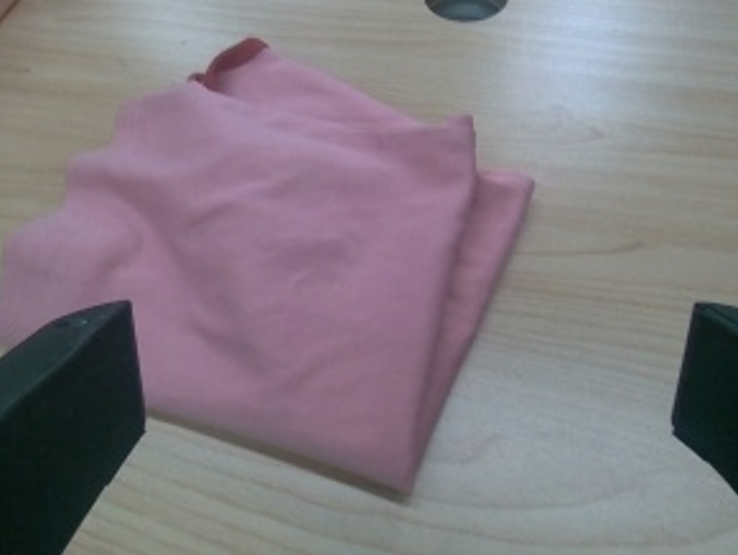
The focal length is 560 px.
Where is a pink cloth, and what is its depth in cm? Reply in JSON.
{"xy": [291, 220], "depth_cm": 22.5}
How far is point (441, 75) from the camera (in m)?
0.300
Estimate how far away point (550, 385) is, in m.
0.212
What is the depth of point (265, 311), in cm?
20.8
